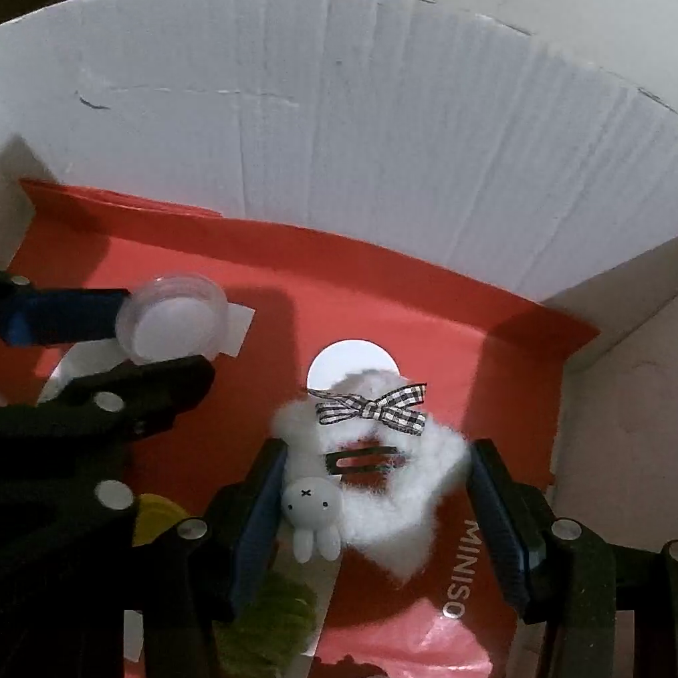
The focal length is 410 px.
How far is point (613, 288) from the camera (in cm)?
11.2
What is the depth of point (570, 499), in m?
0.12
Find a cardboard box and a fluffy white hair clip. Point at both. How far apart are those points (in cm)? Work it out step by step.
Cardboard box: pixel (410, 126), depth ≈ 9.1 cm
Fluffy white hair clip: pixel (388, 525), depth ≈ 9.9 cm
Gap in the image plane ≈ 10.0 cm
Depth gap = 9.9 - 9.1 = 0.8 cm
Distance = √(gap in the image plane² + depth gap²) = √(10.0² + 0.8²) = 10.0 cm
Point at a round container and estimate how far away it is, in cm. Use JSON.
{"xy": [176, 317], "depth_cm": 13.4}
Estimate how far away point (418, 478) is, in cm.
10.6
